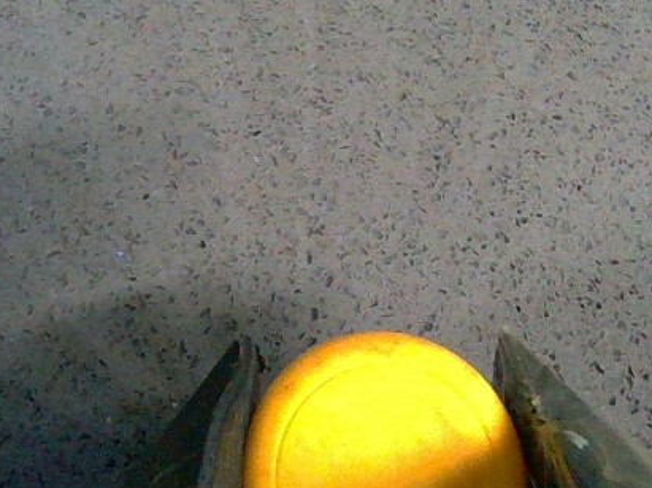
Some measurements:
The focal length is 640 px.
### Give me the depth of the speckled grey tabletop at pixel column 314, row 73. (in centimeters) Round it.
20cm

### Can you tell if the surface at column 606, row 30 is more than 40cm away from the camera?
no

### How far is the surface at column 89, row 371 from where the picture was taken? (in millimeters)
152mm

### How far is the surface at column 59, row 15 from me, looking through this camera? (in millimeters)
208mm

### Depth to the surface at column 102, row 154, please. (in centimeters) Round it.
18cm

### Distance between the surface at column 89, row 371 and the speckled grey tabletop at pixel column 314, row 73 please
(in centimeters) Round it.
11cm

